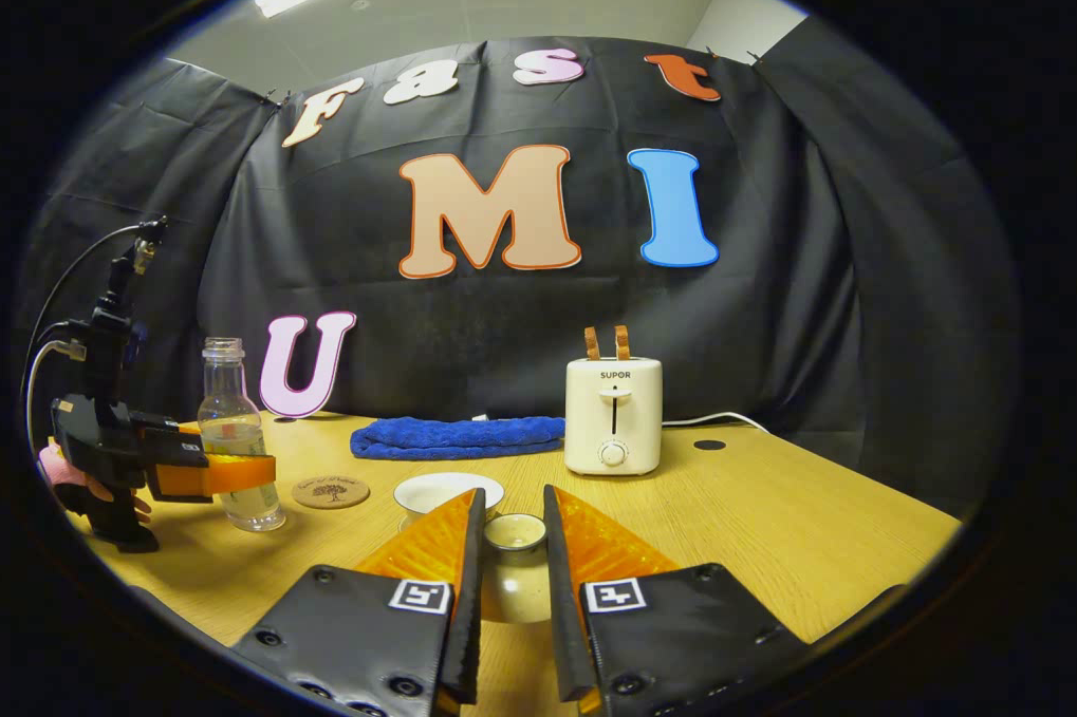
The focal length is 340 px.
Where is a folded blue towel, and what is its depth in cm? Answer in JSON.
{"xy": [456, 435], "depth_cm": 52.8}
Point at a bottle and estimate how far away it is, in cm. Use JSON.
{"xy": [236, 438], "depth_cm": 19.5}
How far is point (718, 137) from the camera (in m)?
0.596
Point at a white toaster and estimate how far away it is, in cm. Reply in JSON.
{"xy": [612, 416], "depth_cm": 40.2}
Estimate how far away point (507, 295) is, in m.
0.700
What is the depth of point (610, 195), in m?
0.650
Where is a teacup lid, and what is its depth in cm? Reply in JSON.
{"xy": [516, 534], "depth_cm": 11.2}
